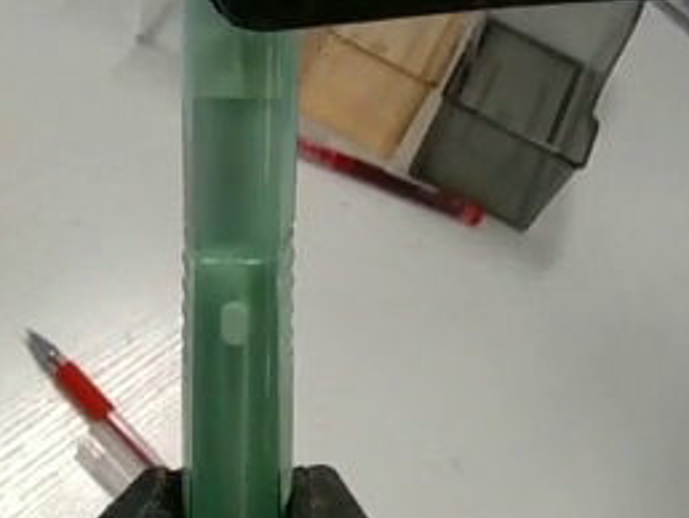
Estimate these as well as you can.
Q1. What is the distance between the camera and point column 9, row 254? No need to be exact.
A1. Maybe 19 inches.

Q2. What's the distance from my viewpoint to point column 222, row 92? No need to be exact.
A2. Point column 222, row 92 sits about 5 inches away.

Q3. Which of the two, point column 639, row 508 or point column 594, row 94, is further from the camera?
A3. Point column 594, row 94 is the farther one.

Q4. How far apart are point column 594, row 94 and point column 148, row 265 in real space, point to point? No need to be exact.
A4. 10 inches or so.

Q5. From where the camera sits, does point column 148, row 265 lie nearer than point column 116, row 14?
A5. yes

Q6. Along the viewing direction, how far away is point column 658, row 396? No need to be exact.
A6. Depth: 22 inches.

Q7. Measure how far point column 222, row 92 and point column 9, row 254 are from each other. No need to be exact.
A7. Straight line: 15 inches.

